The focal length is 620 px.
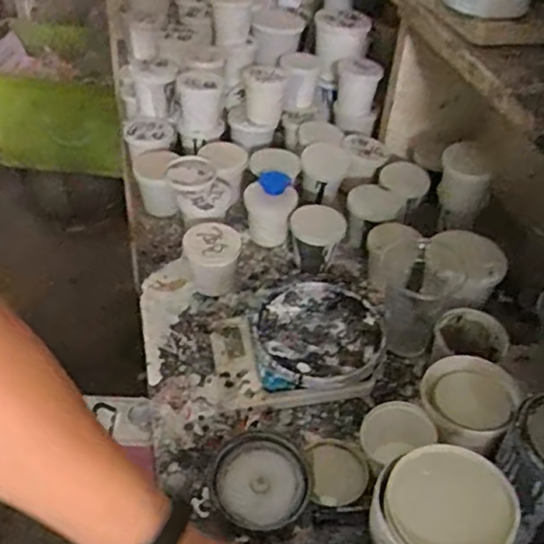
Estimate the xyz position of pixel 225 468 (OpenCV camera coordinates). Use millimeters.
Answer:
(-45, 192, 603)

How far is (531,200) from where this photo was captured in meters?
0.88

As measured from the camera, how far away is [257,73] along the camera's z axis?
0.93 meters

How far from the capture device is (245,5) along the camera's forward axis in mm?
1033

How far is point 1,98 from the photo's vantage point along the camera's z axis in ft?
5.26

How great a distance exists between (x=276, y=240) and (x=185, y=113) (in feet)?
0.81

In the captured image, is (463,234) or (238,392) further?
(463,234)

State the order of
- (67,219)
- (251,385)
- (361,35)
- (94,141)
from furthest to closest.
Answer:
(67,219), (94,141), (361,35), (251,385)

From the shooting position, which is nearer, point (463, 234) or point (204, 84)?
point (463, 234)

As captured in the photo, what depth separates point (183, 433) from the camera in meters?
0.67

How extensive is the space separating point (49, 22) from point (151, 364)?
4.287 feet

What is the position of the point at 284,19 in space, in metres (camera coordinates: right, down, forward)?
(0.022, -0.439, 1.103)

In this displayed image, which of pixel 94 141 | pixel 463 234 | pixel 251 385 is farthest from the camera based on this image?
pixel 94 141

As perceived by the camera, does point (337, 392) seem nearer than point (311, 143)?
Yes

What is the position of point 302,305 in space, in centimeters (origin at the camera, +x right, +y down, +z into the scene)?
(3.7, 4.0, 75.1)

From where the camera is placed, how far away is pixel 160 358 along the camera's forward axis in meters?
0.73

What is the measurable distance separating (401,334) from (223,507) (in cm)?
30.8

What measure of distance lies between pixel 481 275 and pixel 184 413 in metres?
0.38

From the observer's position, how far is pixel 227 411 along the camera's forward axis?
0.68m

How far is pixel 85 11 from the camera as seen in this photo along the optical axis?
65.11 inches

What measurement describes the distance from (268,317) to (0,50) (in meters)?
1.30

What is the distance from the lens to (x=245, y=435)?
633mm

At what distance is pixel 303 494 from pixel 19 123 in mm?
1375
